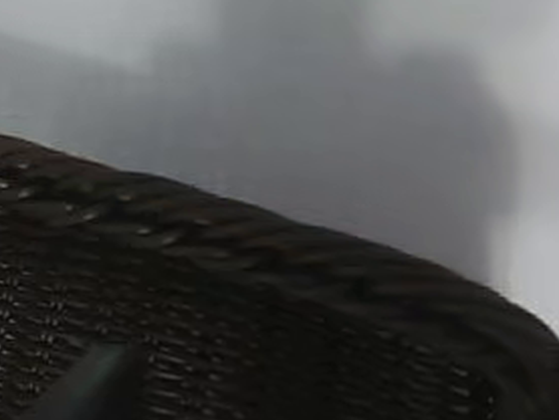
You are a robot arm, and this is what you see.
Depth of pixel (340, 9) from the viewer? 353 millimeters.
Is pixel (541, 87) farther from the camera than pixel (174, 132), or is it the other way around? Pixel (174, 132).
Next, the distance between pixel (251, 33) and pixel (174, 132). 45 millimeters.
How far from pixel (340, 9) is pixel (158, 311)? 121 millimeters.
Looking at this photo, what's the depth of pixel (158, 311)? 358 millimeters.
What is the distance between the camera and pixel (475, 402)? 314 millimeters.
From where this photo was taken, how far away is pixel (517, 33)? 327 millimeters.
